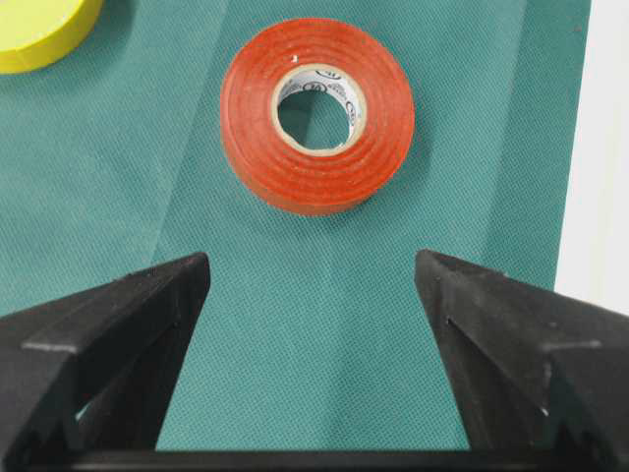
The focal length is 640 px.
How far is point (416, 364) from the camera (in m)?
0.245
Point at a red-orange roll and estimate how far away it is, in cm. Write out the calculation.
Position in the image: (328, 56)
Opposite edges: (245, 46), (383, 184)
Size in pixels = sqrt((383 - 245)^2 + (184 - 46)^2) = 195 px
Physical size: about 7.3 cm
Depth = focal length * physical size / size in pixels = 640 * 7.3 / 195 = 24.0 cm
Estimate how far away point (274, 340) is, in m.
0.239
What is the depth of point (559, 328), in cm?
9.5
